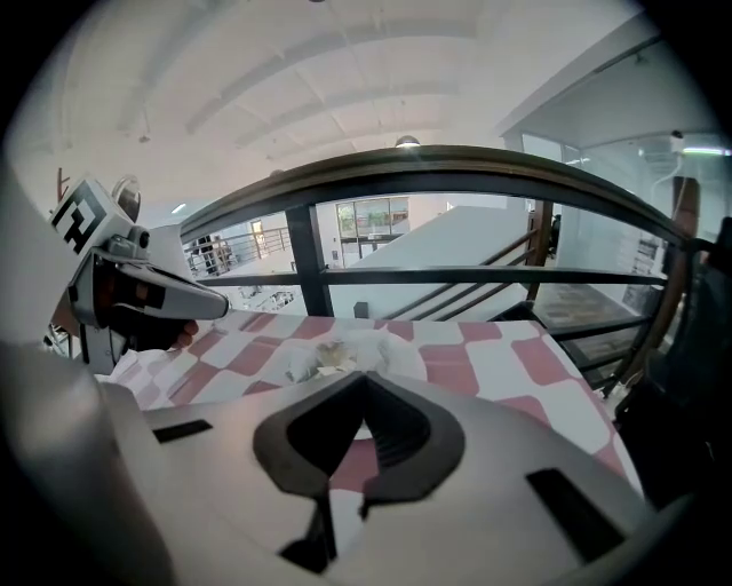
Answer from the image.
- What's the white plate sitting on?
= The table with the checkered cover
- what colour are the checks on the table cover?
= Dull red and white
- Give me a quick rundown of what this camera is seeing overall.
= A gripper with dark jaws is pointed at a table with a checkered cover, and a plate with something crumpled and pale sits on it. Another hand-held gripper with a black-and-white marker is on the left. Behind the table there's a dark railing overlooking a large white indoor space.
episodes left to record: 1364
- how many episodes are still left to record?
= There are 1364 episodes left to record.
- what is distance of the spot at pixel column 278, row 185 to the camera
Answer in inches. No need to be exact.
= 12
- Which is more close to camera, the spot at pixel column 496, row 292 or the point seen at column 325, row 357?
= point seen at column 325, row 357
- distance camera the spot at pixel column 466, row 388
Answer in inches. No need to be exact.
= 6
